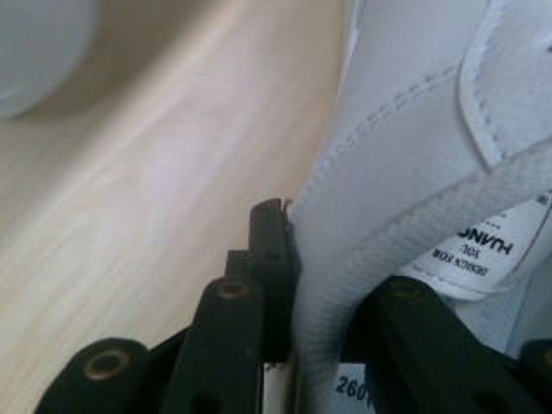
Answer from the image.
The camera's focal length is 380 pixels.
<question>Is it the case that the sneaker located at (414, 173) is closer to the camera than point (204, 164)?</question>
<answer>yes</answer>
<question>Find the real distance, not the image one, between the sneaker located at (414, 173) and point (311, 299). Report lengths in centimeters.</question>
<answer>3.2</answer>
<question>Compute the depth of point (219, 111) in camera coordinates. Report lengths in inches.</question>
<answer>6.8</answer>
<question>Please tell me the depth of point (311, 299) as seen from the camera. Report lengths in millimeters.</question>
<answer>77</answer>
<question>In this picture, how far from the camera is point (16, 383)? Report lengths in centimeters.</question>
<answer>16.5</answer>
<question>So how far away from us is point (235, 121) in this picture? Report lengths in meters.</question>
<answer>0.173</answer>
